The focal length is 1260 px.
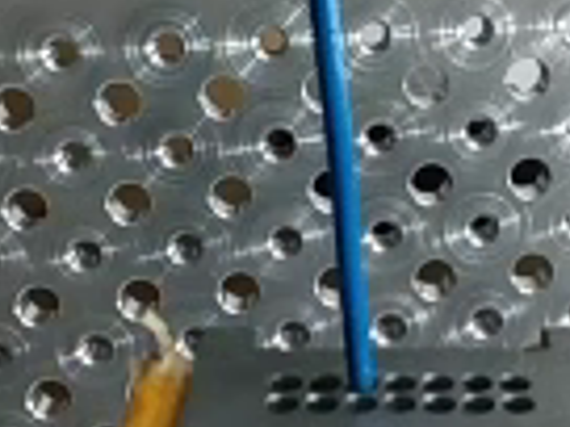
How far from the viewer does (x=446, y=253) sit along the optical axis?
0.254m

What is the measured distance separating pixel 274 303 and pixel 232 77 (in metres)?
0.047

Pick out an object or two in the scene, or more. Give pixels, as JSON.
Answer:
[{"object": "connector", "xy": [400, 424]}]

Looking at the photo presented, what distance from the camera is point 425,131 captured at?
0.248 meters

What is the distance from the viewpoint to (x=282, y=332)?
0.858 ft

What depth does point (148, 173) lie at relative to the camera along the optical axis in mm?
250

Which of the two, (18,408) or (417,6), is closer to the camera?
(417,6)

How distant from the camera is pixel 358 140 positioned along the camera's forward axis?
247 millimetres

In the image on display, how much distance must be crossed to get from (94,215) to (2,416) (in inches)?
1.84

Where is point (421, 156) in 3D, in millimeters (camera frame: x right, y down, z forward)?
(27, -11, 249)

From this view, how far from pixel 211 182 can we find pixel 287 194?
0.015 metres

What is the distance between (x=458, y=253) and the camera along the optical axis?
25.4 centimetres

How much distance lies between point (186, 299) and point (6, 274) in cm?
3.6

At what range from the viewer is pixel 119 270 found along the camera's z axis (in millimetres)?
255

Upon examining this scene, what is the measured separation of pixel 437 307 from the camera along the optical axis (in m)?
0.257

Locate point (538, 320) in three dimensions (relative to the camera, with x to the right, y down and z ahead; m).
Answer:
(0.052, 0.022, 0.257)
